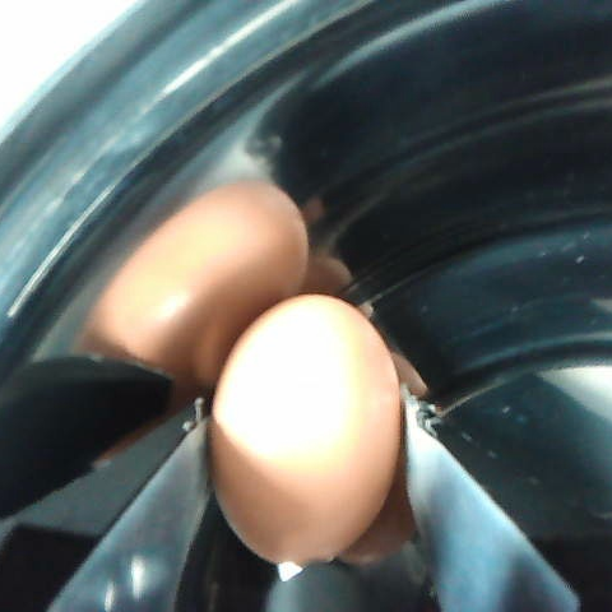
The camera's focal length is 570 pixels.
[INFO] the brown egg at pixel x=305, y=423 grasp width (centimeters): 3.7
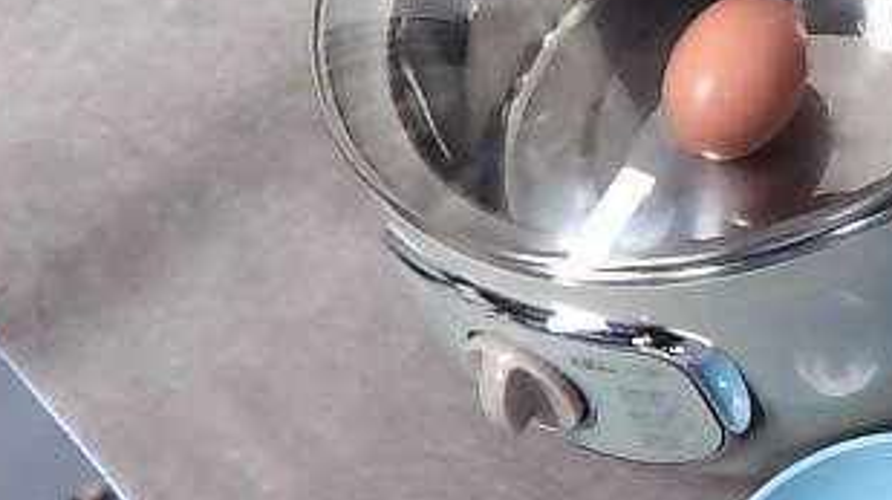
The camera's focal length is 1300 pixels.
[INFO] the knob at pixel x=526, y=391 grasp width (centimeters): 3.2
